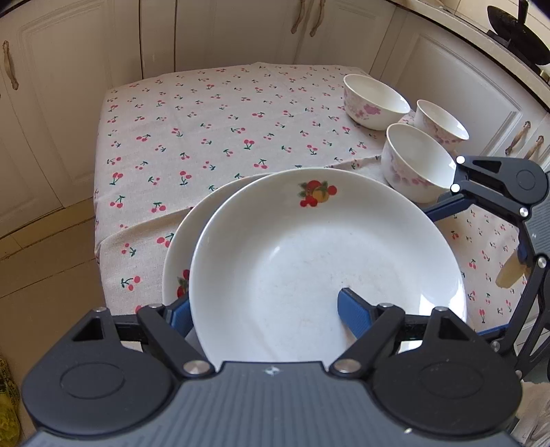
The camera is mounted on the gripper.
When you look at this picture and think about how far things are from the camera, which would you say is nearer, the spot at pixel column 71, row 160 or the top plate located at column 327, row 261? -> The top plate located at column 327, row 261
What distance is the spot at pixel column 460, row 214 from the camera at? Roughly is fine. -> 0.29m
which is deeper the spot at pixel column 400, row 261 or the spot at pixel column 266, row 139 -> The spot at pixel column 266, row 139
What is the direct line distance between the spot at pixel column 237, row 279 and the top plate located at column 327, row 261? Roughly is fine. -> 0.06m
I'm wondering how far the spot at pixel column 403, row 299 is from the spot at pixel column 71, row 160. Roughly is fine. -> 0.84m
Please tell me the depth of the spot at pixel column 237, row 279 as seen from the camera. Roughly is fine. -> 0.15m
